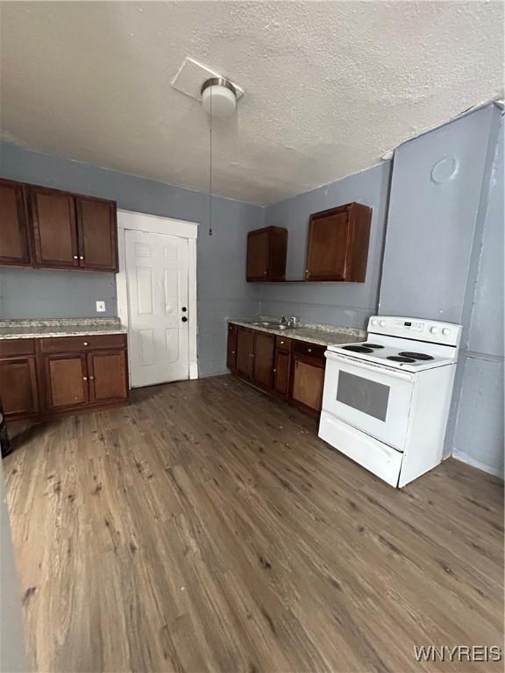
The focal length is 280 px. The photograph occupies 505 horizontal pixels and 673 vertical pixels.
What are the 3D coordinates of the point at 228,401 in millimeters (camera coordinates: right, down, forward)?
(-289, 784, 3336)

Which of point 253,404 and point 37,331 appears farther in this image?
point 253,404

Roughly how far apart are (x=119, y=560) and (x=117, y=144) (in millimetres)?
3164

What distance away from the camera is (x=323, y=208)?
3.43 m

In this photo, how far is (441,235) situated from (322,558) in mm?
2401

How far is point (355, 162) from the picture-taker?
9.04ft

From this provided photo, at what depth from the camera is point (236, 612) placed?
121cm

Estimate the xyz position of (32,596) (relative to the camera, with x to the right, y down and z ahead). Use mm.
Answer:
(-967, 1145, 1225)

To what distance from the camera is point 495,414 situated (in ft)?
6.98

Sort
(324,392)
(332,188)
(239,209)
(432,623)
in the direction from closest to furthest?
(432,623) → (324,392) → (332,188) → (239,209)

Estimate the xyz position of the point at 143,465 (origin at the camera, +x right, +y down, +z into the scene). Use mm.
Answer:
(-835, 989, 2127)

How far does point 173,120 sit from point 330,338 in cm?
239

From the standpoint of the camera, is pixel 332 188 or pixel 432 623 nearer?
pixel 432 623

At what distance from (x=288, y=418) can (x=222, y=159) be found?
2.75 metres

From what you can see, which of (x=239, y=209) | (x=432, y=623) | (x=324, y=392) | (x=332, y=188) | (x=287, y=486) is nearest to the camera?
(x=432, y=623)

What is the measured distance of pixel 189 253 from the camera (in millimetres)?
3809

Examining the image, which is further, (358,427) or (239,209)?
(239,209)

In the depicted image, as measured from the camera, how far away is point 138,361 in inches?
143

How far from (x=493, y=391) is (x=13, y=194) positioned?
4357 millimetres

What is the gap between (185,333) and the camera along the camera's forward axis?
3961 mm

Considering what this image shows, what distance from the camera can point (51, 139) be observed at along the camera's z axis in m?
2.52

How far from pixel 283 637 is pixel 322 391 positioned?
1833mm

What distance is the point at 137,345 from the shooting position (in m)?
3.60
